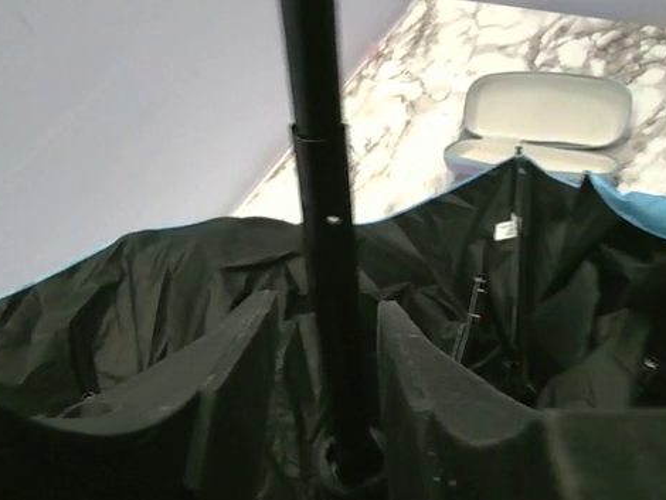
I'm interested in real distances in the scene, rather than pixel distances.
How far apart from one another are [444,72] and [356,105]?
5.06 inches

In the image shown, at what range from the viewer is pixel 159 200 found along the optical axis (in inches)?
25.69

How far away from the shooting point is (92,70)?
539 mm

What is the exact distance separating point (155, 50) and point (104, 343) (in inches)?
14.90

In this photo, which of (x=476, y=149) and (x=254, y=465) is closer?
(x=254, y=465)

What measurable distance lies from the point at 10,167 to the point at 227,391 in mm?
513

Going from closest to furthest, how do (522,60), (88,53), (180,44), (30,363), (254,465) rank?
1. (254,465)
2. (30,363)
3. (88,53)
4. (180,44)
5. (522,60)

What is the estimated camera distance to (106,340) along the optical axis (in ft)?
1.030

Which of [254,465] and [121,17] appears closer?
[254,465]

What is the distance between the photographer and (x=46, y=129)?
52.6 cm

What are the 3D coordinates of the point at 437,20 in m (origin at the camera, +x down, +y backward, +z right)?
(-0.346, -0.826, 0.157)

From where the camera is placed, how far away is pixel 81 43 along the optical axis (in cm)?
52.1

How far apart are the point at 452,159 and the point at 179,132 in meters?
0.314

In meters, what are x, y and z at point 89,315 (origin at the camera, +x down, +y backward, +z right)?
(0.037, -0.315, -0.137)

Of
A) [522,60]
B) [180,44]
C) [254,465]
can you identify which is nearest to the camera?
[254,465]

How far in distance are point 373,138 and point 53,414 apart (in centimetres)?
53.6

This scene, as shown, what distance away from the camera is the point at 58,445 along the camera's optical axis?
0.043m

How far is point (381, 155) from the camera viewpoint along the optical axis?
0.710m

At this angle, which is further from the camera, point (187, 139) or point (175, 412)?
point (187, 139)

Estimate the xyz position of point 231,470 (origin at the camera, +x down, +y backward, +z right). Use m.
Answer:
(0.040, -0.101, -0.018)

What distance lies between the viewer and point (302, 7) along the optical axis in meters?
0.079

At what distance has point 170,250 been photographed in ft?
1.092

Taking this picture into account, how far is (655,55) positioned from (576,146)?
0.564 feet
